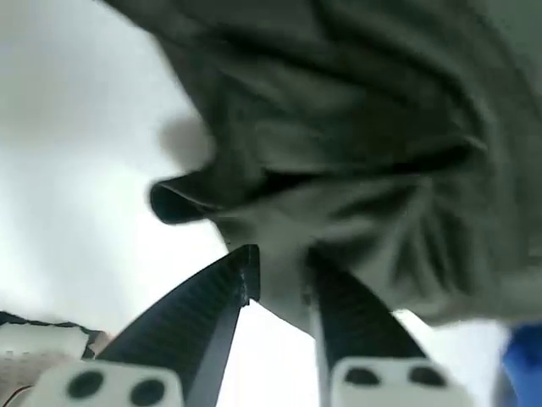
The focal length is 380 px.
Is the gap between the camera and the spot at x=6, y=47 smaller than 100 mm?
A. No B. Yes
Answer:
A
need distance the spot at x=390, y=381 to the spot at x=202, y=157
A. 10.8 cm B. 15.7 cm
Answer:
A
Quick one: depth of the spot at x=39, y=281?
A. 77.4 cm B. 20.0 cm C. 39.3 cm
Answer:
B
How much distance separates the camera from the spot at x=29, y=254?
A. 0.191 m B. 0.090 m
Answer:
A
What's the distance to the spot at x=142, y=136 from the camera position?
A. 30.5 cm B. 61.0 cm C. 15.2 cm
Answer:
C
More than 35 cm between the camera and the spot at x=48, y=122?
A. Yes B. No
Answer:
B
